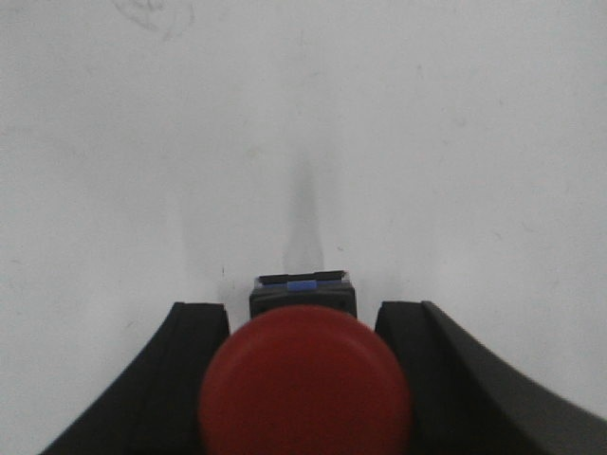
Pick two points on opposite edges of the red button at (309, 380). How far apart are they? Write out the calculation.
Physical span ≈ 3.8 cm
Endpoints: (204, 380), (405, 380)
Span in pixels = 405 − 204 = 201 px
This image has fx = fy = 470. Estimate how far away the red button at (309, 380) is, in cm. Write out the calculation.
Distance = focal length × physical span / span in pixels = 470 × 3.8 / 201 = 8.9 cm
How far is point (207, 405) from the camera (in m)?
0.09
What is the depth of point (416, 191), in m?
0.17
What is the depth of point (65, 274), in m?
0.17
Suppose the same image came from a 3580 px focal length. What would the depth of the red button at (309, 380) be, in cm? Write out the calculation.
Distance = focal length × physical span / span in pixels = 3580 × 3.8 / 201 = 67.7 cm
